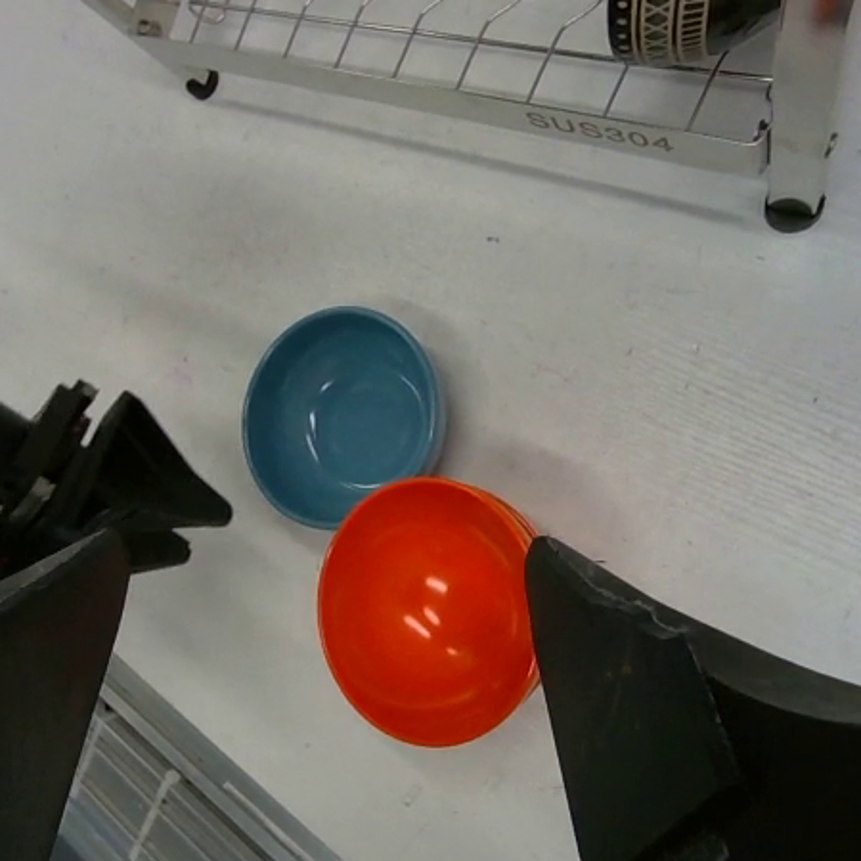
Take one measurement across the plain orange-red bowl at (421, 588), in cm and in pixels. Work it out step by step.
True size ≈ 11.1 cm
Edge pixels: (418, 478), (433, 744)
Size in the image = √((433 − 418)² + (744 − 478)²) = 266 px
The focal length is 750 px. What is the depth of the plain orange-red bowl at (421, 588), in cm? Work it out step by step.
Distance = focal length × true size ÷ size in the image = 750 × 11.1 ÷ 266 = 31.3 cm
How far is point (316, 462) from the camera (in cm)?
43.1
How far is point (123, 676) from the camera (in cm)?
50.9
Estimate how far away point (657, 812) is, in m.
0.088
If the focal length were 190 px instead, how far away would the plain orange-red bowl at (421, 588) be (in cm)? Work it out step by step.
Distance = focal length × true size ÷ size in the image = 190 × 11.1 ÷ 266 = 7.9 cm
